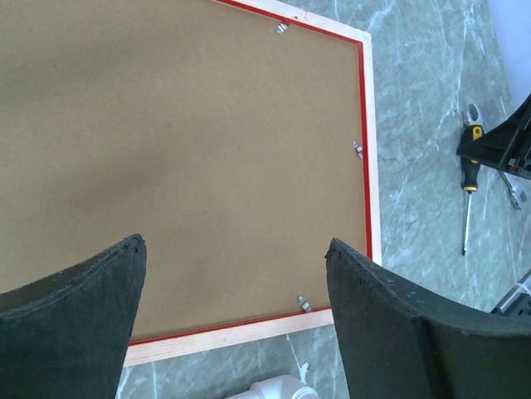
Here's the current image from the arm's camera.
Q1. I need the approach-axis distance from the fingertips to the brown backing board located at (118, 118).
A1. Approx. 15.5 centimeters.

